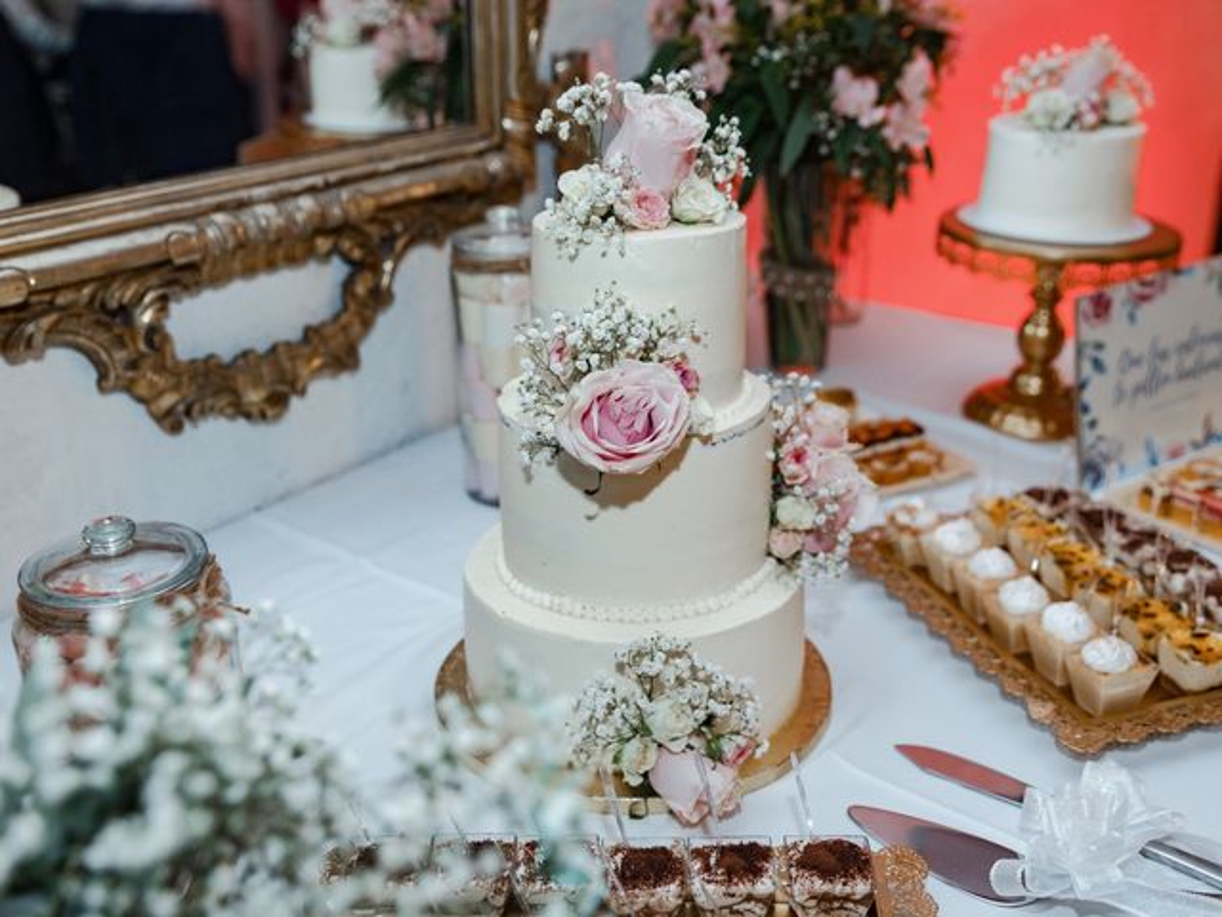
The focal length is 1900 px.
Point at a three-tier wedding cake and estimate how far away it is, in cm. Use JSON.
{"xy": [638, 434], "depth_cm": 122.5}
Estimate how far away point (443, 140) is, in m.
1.88
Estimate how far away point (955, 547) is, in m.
1.59
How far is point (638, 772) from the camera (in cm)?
129.4
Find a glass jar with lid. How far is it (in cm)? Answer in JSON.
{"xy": [489, 333], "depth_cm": 173.8}
